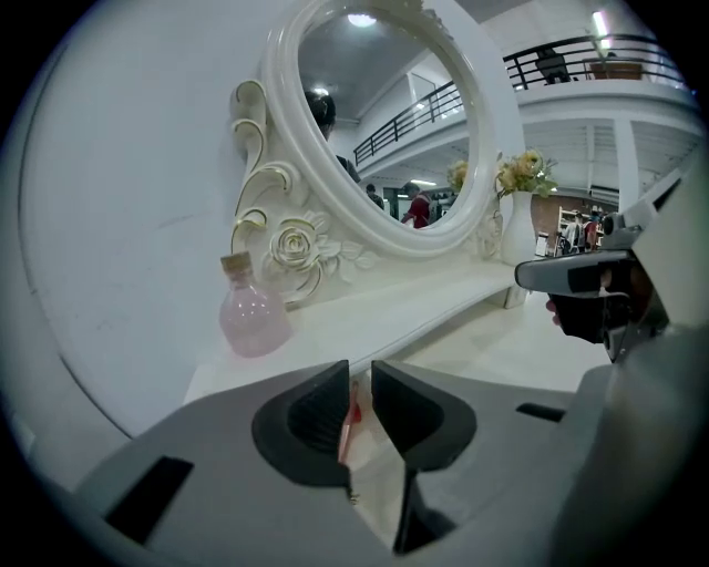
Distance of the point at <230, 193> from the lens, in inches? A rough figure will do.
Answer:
about 7 inches
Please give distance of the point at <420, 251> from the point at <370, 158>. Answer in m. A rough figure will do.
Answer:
about 5.97 meters
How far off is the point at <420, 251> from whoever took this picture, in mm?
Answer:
about 293 millimeters
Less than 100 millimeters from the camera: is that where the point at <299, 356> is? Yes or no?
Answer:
no
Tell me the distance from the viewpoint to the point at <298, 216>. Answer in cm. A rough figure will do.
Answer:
about 20 centimeters
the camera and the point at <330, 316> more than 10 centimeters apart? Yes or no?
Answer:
yes
